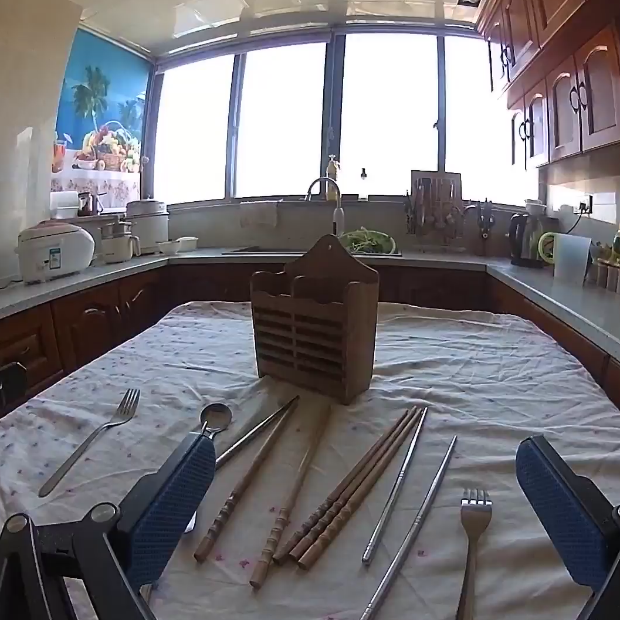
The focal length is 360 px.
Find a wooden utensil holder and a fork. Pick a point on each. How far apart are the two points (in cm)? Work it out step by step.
Wooden utensil holder: at (312, 311), depth ≈ 39.7 cm
Fork: at (474, 504), depth ≈ 23.5 cm
Difference in the image plane ≈ 20.3 cm
Depth difference = 39.7 - 23.5 = 16.2 cm
Distance = √(difference in the image plane² + depth difference²) = √(20.3² + 16.2²) = 26.0 cm
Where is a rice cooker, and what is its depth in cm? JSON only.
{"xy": [74, 242], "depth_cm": 103.6}
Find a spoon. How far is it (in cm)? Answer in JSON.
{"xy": [214, 417], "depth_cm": 34.9}
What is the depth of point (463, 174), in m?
1.94
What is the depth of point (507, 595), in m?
0.16
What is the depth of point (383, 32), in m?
1.69
